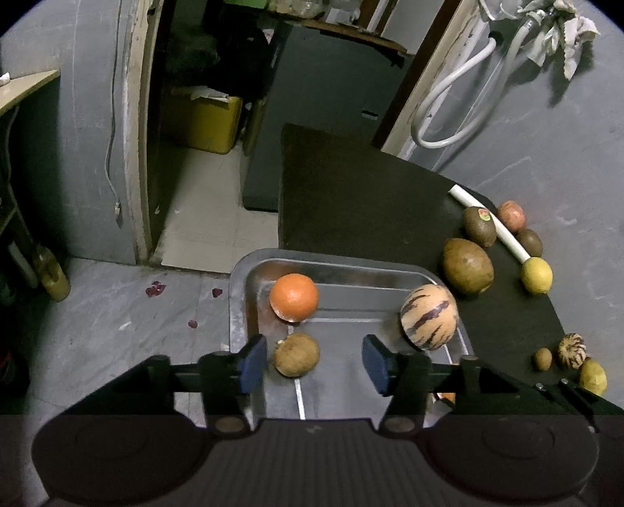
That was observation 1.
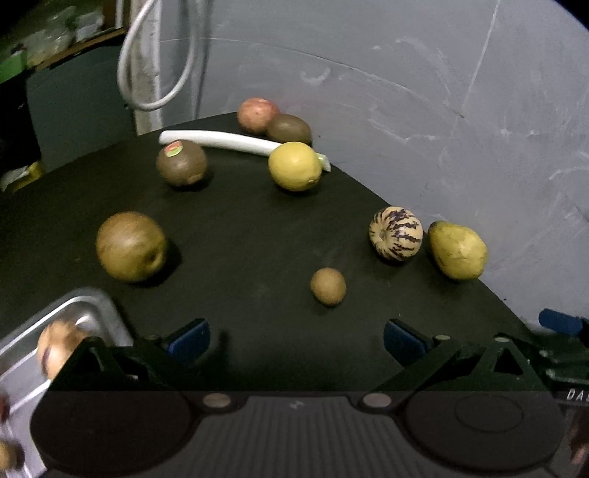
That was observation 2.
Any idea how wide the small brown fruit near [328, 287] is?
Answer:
~2.8 cm
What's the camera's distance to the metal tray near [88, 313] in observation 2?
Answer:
~16.6 cm
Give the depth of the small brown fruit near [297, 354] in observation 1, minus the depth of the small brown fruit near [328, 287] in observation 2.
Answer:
-3.5 cm
